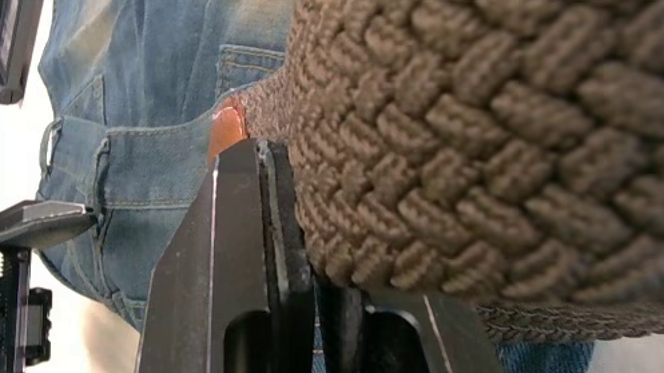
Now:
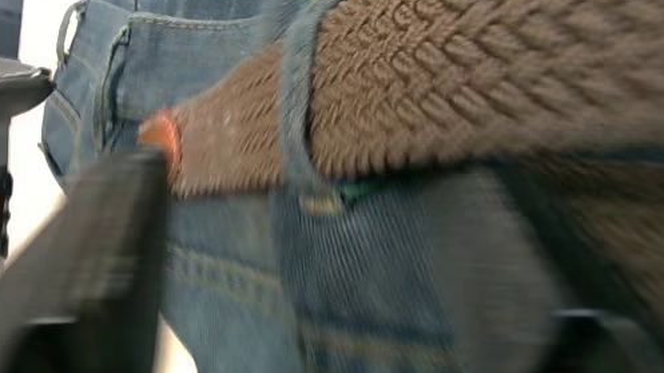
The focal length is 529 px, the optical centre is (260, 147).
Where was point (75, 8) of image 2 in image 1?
[52, 127]
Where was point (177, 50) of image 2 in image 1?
[146, 151]
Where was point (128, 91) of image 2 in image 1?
[113, 188]
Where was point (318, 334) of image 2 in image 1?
hidden
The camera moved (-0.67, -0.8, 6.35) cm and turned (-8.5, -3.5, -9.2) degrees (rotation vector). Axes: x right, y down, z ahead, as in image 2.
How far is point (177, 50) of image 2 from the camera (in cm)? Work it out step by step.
In image 1: (146, 151)
Lens distortion: small
Without the rotation = (146, 151) rotated by (8.5, 3.5, 9.2) degrees = (185, 57)
Shift in x = 185 − 177 = 8 px, too small to triangulate
Depth ≈ 21.4 cm
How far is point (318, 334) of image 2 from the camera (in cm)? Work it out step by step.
In image 1: hidden, so can't triangulate
Depth ≈ 12.0 cm
